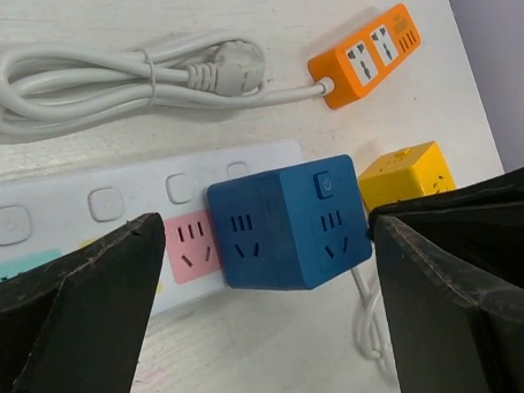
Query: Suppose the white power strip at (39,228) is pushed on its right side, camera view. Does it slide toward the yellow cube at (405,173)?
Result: no
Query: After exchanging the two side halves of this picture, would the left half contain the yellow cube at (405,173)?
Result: yes
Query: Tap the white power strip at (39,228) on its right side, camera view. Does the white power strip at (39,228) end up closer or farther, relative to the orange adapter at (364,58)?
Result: farther
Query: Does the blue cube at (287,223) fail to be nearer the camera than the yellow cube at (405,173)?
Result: no
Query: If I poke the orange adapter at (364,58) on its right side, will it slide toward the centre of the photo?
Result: yes
